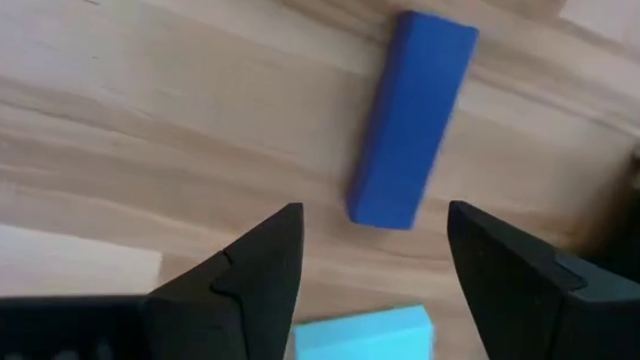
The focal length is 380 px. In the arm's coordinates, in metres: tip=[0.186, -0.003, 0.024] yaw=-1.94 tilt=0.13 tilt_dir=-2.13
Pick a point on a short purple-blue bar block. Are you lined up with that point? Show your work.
Short purple-blue bar block: at (411, 117)
Going straight down, the gripper lands at: (363, 173)
Error right in the image ≈ 0.017 m
Error up in the image ≈ 0.020 m
Image right, in the arm's axes = (cos(yaw), sin(yaw)) = (cos(-1.94), sin(-1.94)) = (-0.361, -0.933)
Image up, in the arm's axes = (-sin(yaw), cos(yaw)) = (0.933, -0.361)
Move = error right × image right + error up × image up = 0.017 × (-0.361, -0.933) + 0.020 × (0.933, -0.361) = (0.013, -0.023) m
Target = tip + move = (0.186, -0.003) + (0.013, -0.023) = (0.199, -0.026) m
Distance to move = √(0.013² + (-0.023)²) = 0.026 m
Lined up (within 0.02 m)? 0.026 ≥ 0.02, so no
